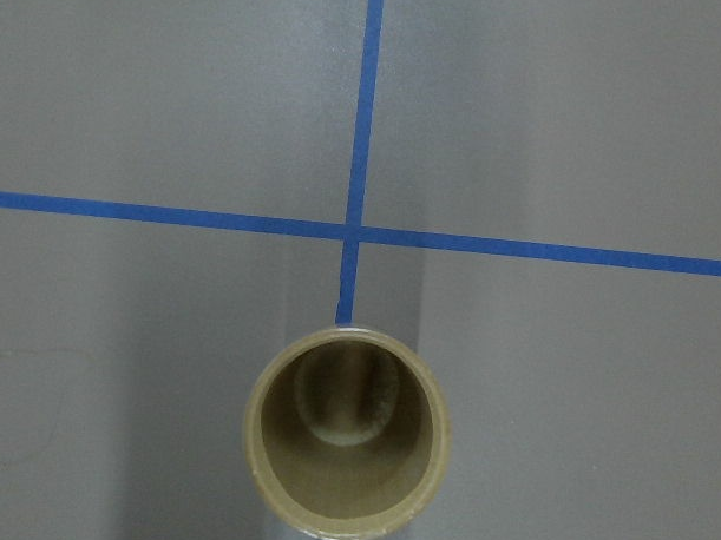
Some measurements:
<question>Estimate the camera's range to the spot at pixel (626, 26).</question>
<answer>Depth: 35.8 cm.</answer>
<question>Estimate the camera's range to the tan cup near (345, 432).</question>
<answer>Depth: 33.1 cm.</answer>
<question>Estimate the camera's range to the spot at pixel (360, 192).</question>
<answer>Depth: 34.8 cm.</answer>
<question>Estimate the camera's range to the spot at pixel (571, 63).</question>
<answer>Depth: 35.6 cm.</answer>
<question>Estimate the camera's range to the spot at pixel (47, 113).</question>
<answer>Depth: 34.7 cm.</answer>
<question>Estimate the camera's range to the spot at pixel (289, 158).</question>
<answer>Depth: 34.8 cm.</answer>
